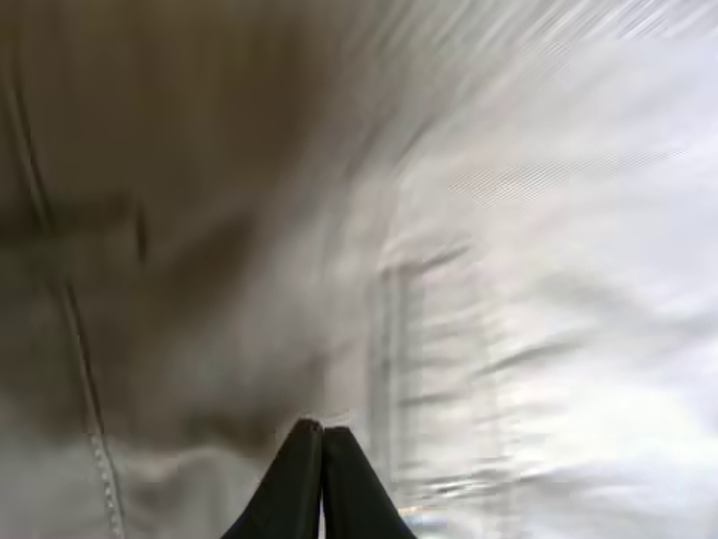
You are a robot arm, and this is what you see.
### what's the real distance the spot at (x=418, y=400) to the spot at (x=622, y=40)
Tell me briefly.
Between the spot at (x=418, y=400) and the spot at (x=622, y=40), the distance is 0.096 m.

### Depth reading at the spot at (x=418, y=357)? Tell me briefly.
The range from the camera to the spot at (x=418, y=357) is 0.128 m.

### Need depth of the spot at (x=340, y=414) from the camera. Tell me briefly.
The spot at (x=340, y=414) appears at a camera distance of 0.129 m.

